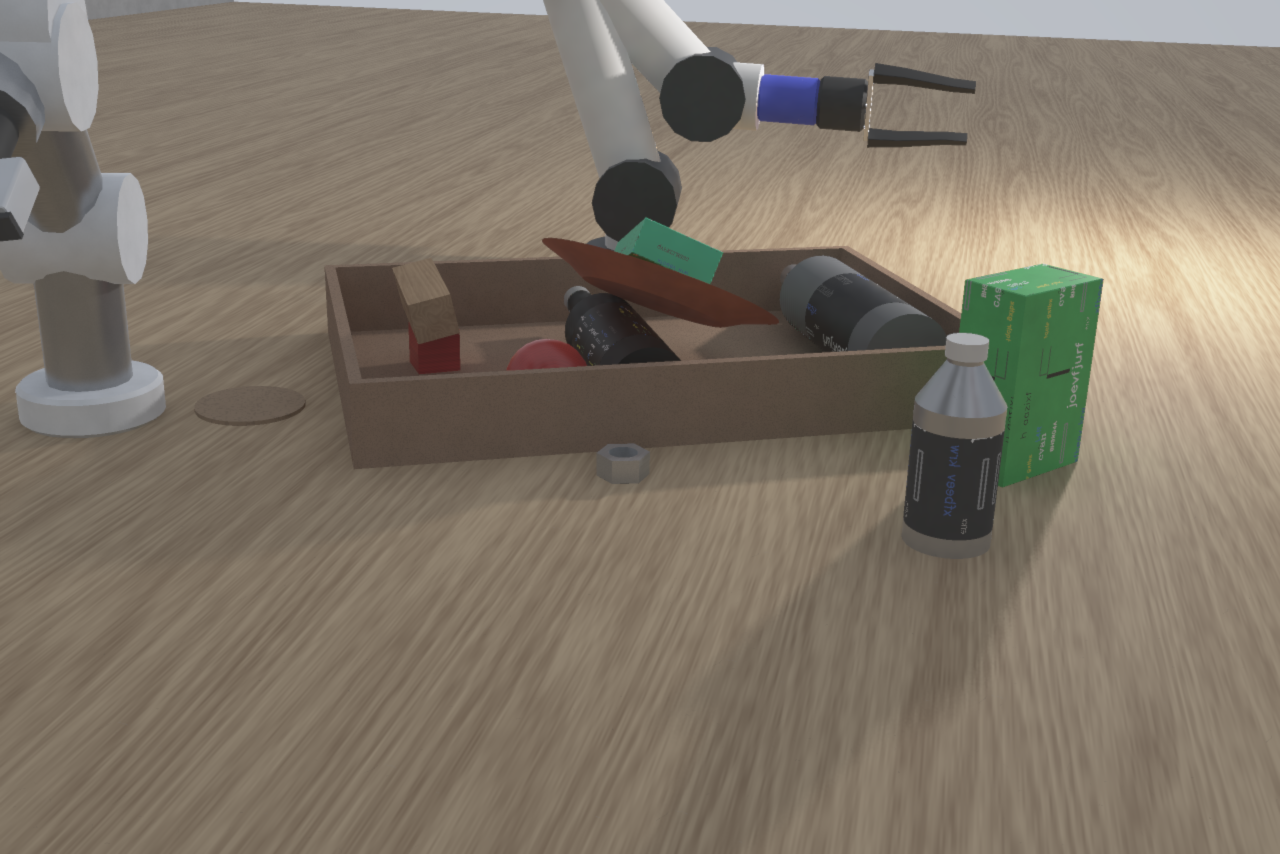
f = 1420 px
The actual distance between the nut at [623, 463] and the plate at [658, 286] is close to 0.20 metres.
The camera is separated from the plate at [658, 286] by 1.28 metres.
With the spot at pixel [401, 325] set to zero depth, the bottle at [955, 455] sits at -0.53 metres.
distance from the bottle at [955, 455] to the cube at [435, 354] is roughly 0.59 metres
